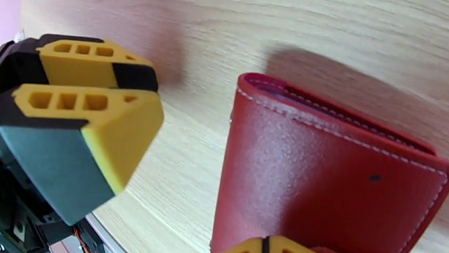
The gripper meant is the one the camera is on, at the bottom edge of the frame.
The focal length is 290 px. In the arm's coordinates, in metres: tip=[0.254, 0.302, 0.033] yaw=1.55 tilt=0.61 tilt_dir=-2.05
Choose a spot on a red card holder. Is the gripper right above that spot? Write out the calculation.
Red card holder: at (323, 178)
Spot straight below the gripper: (304, 212)
Offset right in the picture ≈ 0.014 m
Offset up in the picture ≈ 0.028 m
Picture right, in the arm's axes = (cos(yaw), sin(yaw)) = (cos(1.55), sin(1.55)) = (0.021, 1.000)
Picture up, in the arm's axes = (-sin(yaw), cos(yaw)) = (-1.000, 0.021)
Move = offset right * picture right + offset up * picture up = 0.014 * (0.021, 1.000) + 0.028 * (-1.000, 0.021) = (-0.028, 0.015) m
Target = tip + move = (0.254, 0.302) + (-0.028, 0.015) = (0.226, 0.317) m
Length of the move = sqrt((-0.028)^2 + 0.015^2) = 0.032 m
Lined up (within 0.02 m)? 0.032 >= 0.02, so no
